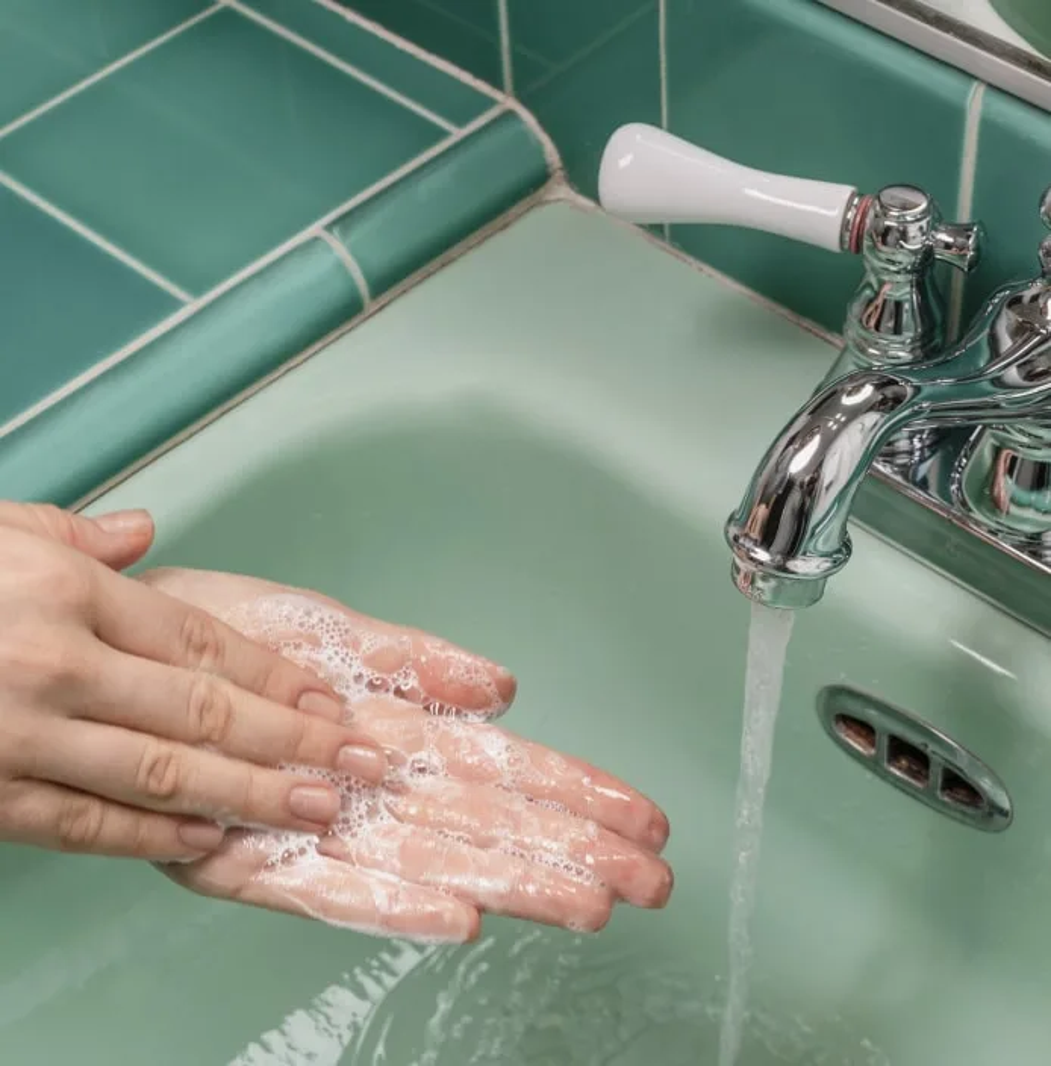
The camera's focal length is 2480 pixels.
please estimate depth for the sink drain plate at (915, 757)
Approximately 65.3 cm.
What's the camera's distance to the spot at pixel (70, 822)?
Its depth is about 55.4 cm.
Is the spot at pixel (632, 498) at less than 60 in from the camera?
Yes
